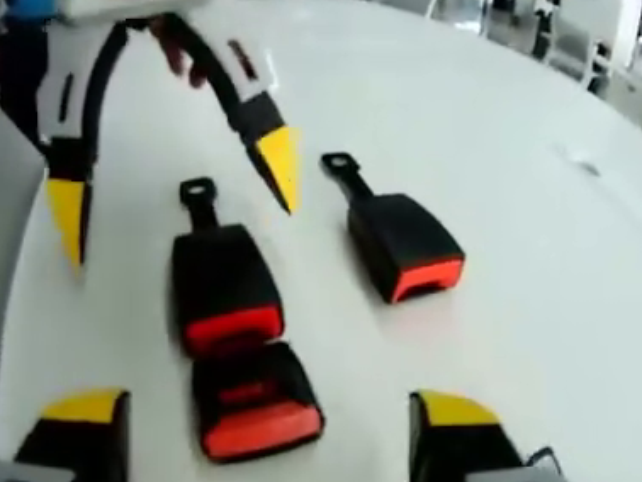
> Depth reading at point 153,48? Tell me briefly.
Looks like 62.7 centimeters.
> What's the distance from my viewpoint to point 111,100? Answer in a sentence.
It's roughly 40.4 centimeters from the lens.
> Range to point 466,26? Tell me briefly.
450.9 centimeters or so.
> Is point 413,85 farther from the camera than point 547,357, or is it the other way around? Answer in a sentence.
My answer is point 413,85.
